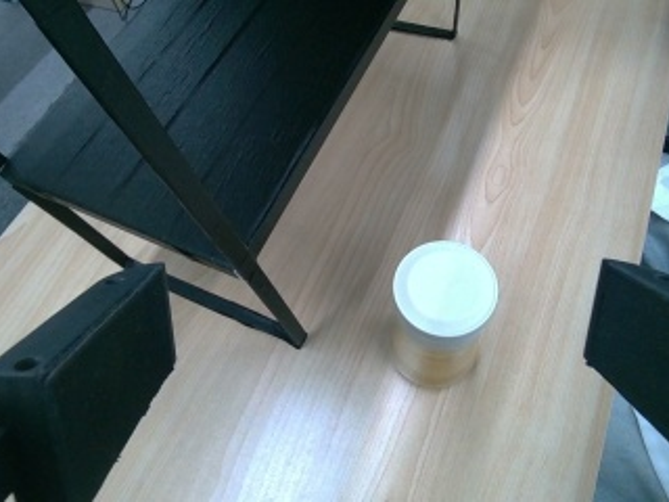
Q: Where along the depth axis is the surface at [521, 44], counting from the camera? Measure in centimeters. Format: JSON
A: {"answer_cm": 55.0}
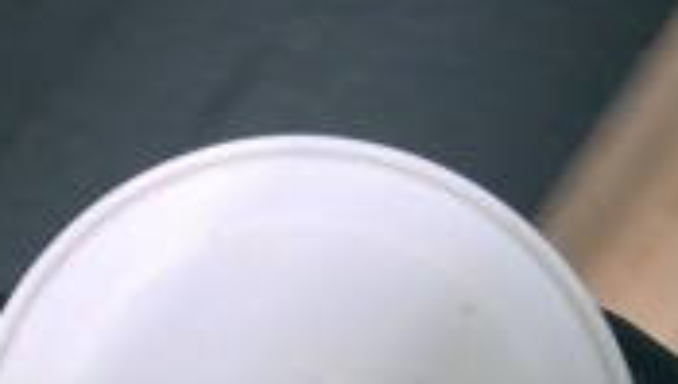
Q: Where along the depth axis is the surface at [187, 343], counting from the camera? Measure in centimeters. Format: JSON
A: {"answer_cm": 7.9}
